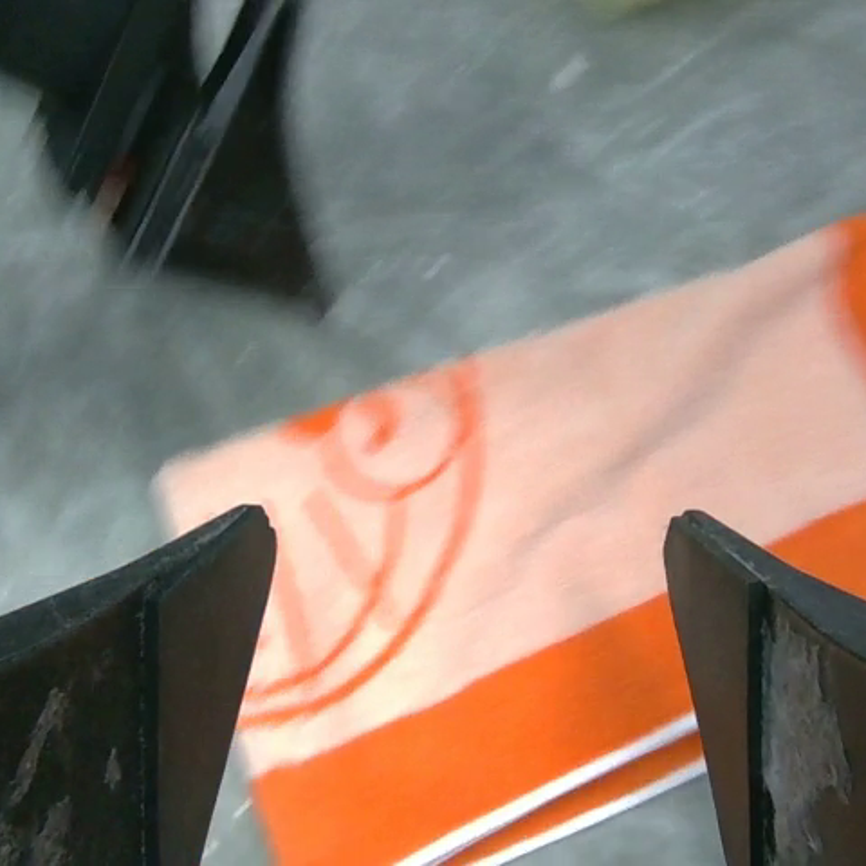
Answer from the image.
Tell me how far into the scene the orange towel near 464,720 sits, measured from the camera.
Depth: 29.3 centimeters.
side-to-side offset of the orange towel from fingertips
0.7 centimeters left, more or less.
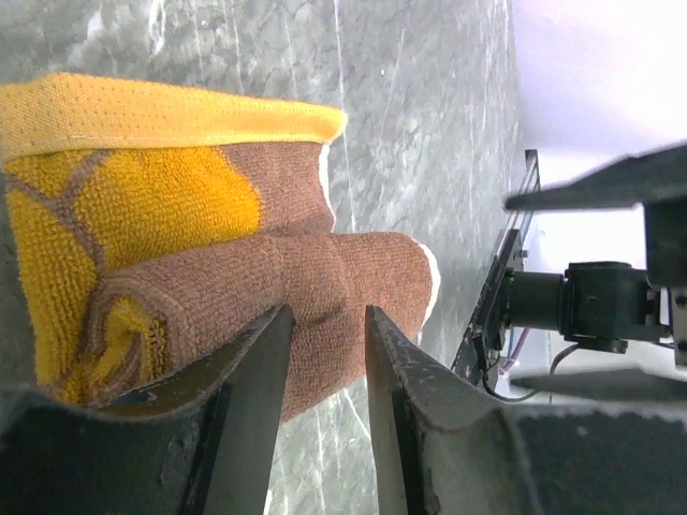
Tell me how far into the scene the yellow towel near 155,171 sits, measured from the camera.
Depth: 12.0 centimeters.
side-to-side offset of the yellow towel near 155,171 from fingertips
4.3 centimeters left, more or less.
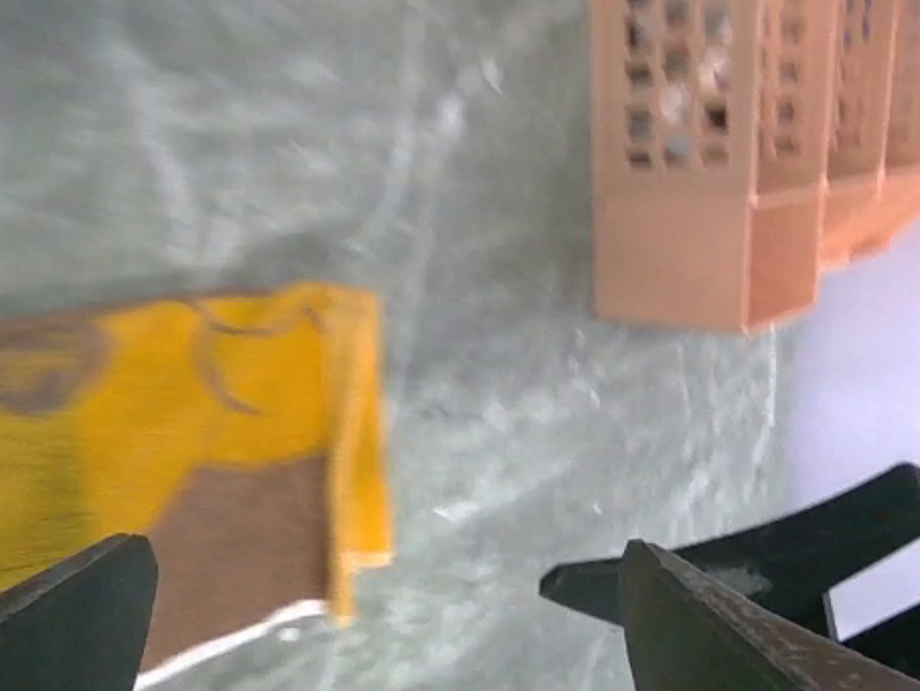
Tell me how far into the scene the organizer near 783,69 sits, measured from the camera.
Depth: 41.9 centimeters.
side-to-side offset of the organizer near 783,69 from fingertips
17.8 centimeters right, more or less.
